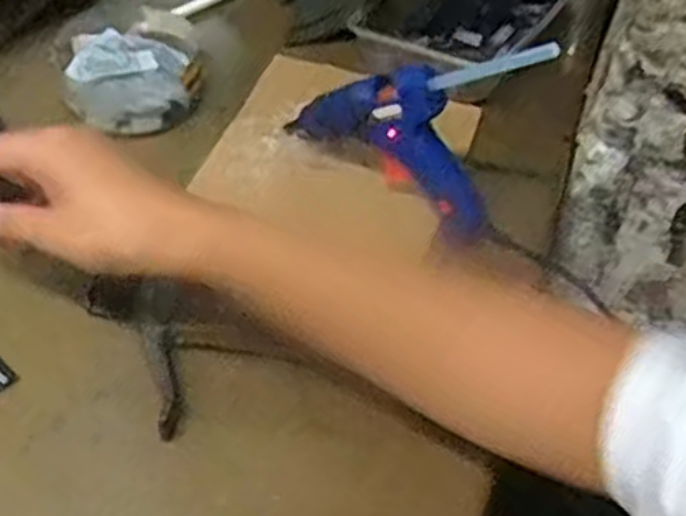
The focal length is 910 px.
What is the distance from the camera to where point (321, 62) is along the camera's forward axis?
672mm

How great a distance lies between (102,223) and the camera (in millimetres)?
409

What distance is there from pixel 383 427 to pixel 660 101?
0.233 metres

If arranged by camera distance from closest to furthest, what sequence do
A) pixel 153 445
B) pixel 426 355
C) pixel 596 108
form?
pixel 426 355 < pixel 153 445 < pixel 596 108

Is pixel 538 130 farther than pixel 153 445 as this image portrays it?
Yes

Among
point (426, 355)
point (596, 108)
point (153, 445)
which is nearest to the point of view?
point (426, 355)

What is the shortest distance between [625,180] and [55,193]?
0.364 metres

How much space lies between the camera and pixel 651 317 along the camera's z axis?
1.956ft

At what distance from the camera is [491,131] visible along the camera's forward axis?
25.06 inches

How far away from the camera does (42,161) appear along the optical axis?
413 millimetres

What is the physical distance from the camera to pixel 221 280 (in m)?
0.417

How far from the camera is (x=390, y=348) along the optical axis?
1.360ft

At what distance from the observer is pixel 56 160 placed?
1.351 feet

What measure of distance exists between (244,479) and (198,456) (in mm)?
27

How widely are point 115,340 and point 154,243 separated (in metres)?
0.104

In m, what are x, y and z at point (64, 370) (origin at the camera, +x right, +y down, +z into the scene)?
(-0.150, 0.061, 0.479)

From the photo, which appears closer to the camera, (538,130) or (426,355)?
(426,355)

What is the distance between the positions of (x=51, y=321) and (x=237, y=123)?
0.194m

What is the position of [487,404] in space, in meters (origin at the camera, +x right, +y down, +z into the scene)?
(0.064, 0.065, 0.406)

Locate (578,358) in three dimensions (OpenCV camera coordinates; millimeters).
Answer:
(100, 43, 393)

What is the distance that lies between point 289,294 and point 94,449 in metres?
0.132

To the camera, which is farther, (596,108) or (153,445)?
(596,108)

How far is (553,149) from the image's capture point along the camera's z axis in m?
0.641
